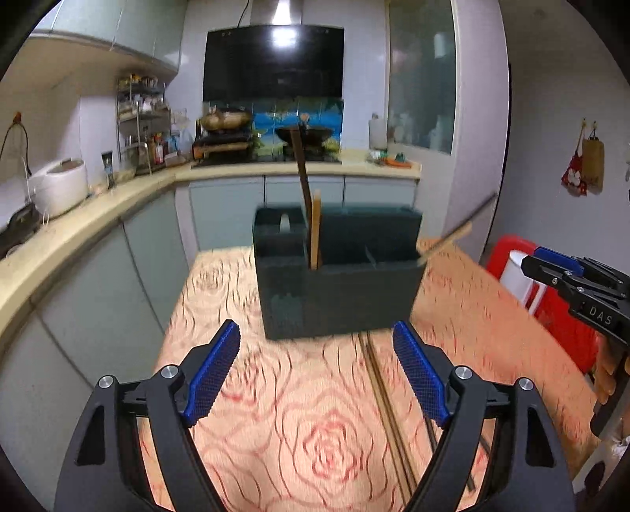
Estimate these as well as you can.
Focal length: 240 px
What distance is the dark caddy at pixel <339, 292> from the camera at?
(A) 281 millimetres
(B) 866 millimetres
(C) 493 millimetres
A

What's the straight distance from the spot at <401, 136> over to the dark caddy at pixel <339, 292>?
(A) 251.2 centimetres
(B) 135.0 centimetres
B

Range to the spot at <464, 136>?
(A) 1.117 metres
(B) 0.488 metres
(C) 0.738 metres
C

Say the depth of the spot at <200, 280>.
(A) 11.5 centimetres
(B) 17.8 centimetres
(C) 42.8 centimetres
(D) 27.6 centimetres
C

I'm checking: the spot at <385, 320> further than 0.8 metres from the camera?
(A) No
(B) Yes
A

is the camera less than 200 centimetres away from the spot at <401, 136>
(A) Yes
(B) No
A

